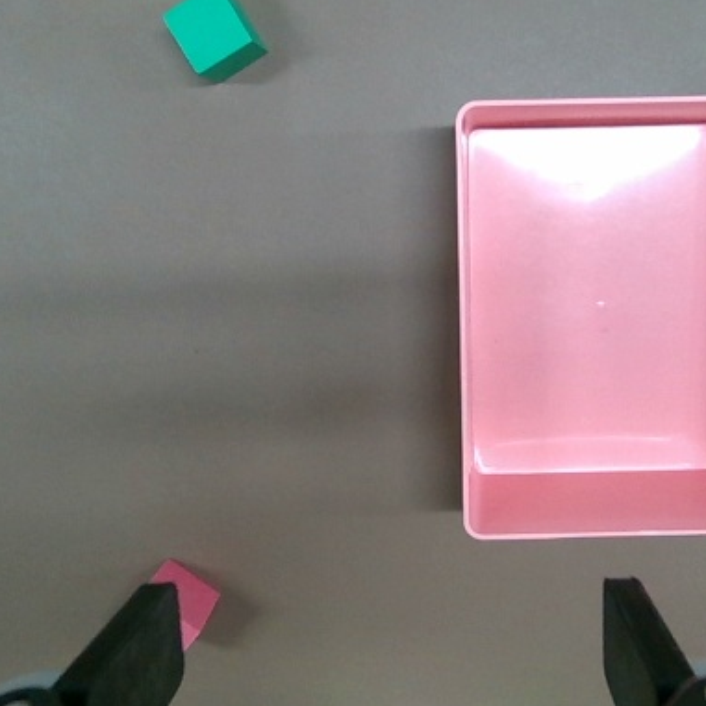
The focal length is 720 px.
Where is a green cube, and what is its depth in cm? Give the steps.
Position in the image: (210, 28)
Edge pixels: (184, 52), (244, 14)
Size in pixels = sqrt((244 - 184)^2 + (52 - 14)^2) = 71 px
Actual size: about 5.2 cm
Depth = focal length * actual size / size in pixels = 720 * 5.2 / 71 = 52.7 cm
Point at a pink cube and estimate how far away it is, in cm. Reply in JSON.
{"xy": [199, 595], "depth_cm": 65.2}
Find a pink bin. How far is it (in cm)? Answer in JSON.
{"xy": [630, 228], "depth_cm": 59.4}
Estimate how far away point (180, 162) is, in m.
0.589
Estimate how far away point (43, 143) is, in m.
0.587
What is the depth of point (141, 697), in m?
0.130
